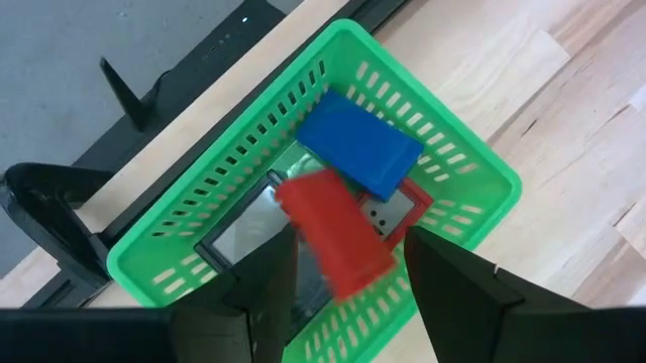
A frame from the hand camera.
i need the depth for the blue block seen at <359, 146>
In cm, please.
17.1
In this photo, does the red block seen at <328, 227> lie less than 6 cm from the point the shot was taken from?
No
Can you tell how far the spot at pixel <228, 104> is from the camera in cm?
19.8
